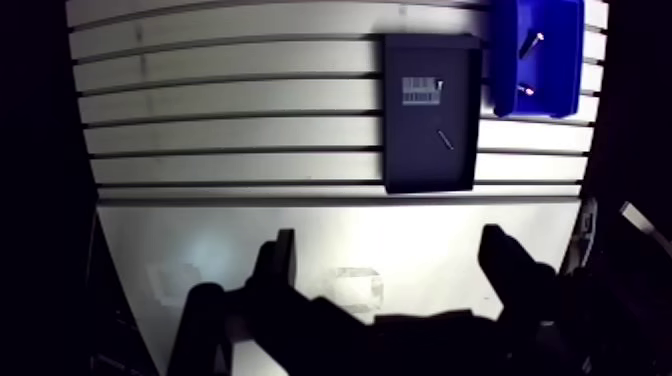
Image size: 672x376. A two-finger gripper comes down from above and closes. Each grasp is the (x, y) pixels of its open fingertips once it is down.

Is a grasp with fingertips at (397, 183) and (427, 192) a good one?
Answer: No

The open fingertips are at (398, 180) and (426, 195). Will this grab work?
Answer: No

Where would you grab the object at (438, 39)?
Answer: [[438, 60], [441, 20]]

